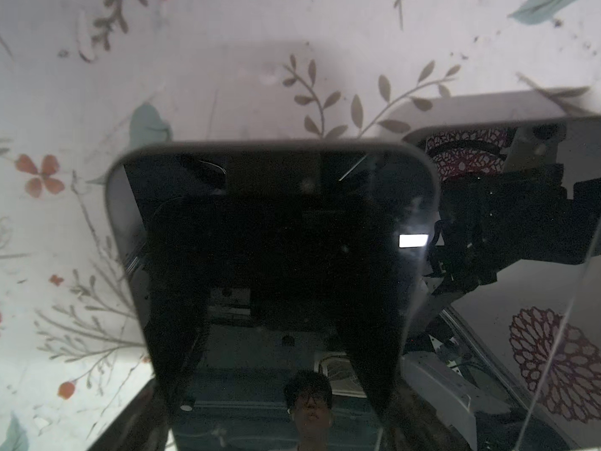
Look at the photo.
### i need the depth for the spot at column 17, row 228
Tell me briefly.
The spot at column 17, row 228 lies at roughly 7.9 centimeters from the camera.

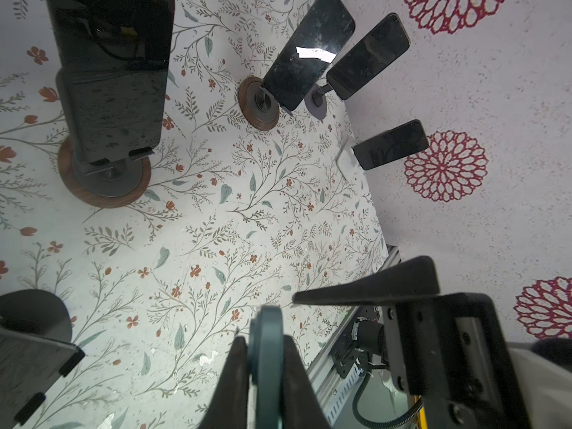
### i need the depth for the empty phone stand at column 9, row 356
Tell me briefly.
The empty phone stand at column 9, row 356 lies at roughly 14.0 centimeters from the camera.

